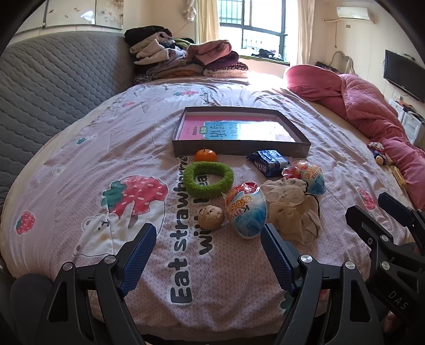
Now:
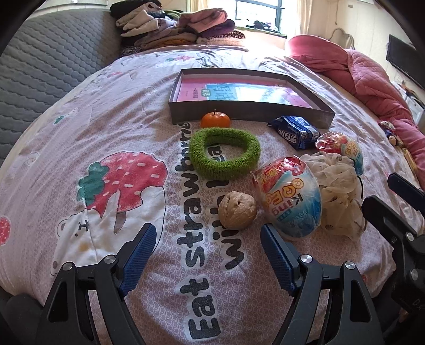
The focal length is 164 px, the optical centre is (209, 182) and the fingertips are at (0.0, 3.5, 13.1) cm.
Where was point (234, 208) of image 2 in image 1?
[207, 215]
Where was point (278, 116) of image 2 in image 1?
[255, 151]
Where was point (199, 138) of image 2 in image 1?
[191, 169]
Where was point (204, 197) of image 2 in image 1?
[191, 209]
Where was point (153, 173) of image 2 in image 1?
[158, 191]
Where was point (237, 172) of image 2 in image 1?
[213, 193]
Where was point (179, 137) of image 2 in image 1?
[178, 167]
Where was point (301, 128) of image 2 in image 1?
[271, 159]
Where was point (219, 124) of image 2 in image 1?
[207, 159]
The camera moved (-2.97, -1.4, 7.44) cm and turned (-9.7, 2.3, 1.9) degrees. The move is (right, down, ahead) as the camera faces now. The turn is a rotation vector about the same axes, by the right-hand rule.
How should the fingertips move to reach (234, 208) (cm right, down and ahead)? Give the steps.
Match in image 1: (207, 215)
Lens distortion: small
Corrected for the turn = (207, 215) rotated by (9.7, -2.3, -1.9) degrees = (201, 187)
Shift in x = 201 - 234 = -33 px
Pixels from centre = 201 - 209 = -8 px
Depth = (focal length × move right - pixels from centre × move ahead) / shift = (164 × (-2.97) - (-8) × 7.44) / (-33) = (-487.08 - (-59.52)) / (-33) = -427.56 / (-33) = 13.0 cm
Right of the camera = (x - centre x) × depth / focal length = (234 - 209) × 13.0 / 164 = 2.0 cm
Down from the camera = (y - centre y) × depth / focal length = (208 - 182) × 13.0 / 164 = 2.1 cm
From the fingertips = (right, down, depth) - fingertips = (2.0, 2.1, 13.0) - (0.0, 3.5, 13.1) = (2.0, -1.4, -0.1) cm
Between the fingers? maybe
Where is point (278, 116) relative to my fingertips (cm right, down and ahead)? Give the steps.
Match in image 1: (255, 151)
Lens distortion: too large to triangulate
Estimated depth ≈ 23.4 cm
Right of the camera ≈ 11.2 cm
Down from the camera ≈ -10.7 cm
From the fingertips = (right, down, depth) - fingertips = (11.2, -10.7, 23.4) - (0.0, 3.5, 13.1) = (11.2, -14.2, 10.3) cm
Between the fingers? no
